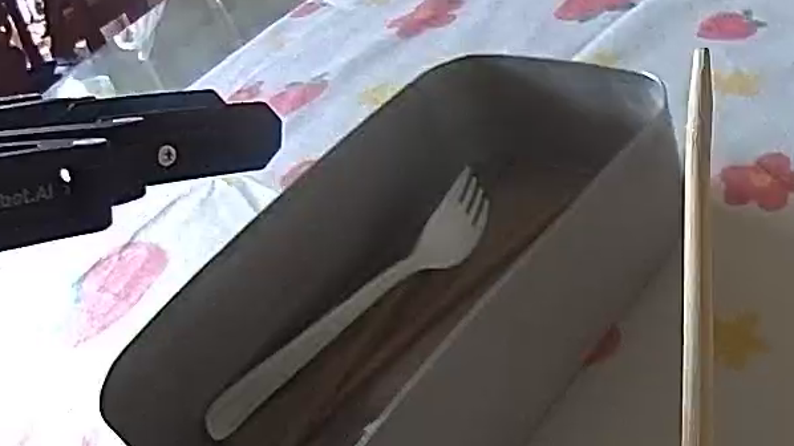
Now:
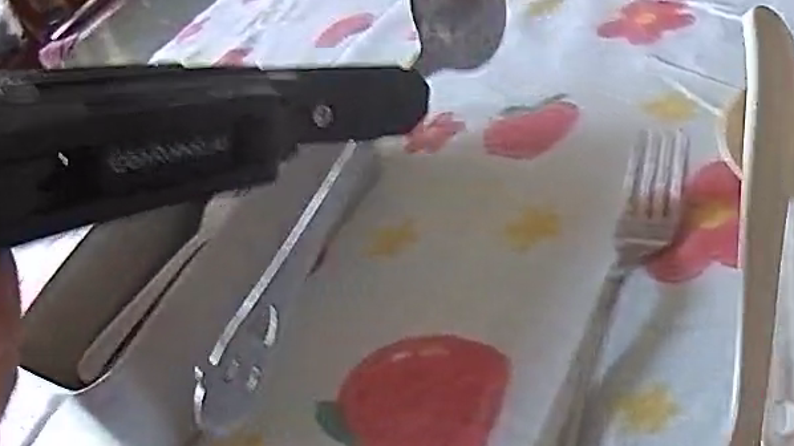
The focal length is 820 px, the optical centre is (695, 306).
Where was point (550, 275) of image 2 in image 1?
out of view
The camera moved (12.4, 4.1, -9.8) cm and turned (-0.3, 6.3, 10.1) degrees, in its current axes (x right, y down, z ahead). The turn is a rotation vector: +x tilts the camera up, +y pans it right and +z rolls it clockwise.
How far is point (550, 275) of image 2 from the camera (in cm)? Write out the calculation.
In image 1: out of view, so can't triangulate
Depth ~ 32.5 cm
